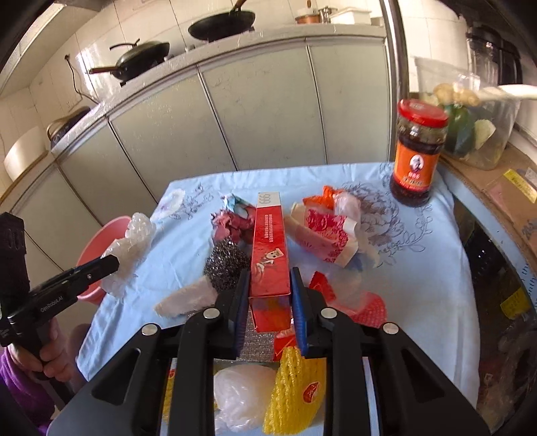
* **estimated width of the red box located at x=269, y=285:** 2.2 cm.
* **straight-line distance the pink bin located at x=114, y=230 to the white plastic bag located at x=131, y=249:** 32.9 cm.
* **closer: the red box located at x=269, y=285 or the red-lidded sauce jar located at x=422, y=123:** The red box.
